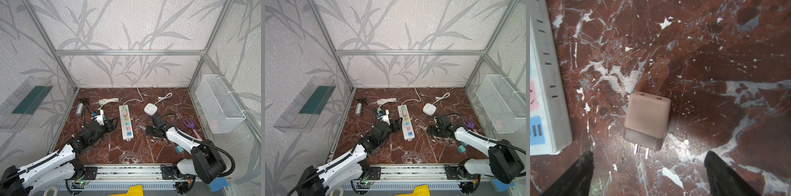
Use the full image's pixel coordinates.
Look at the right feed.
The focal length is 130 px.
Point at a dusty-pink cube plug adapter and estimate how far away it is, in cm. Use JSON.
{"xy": [648, 115], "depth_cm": 12.1}
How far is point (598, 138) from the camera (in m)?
0.176
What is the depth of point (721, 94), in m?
0.126
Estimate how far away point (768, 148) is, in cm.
11.7
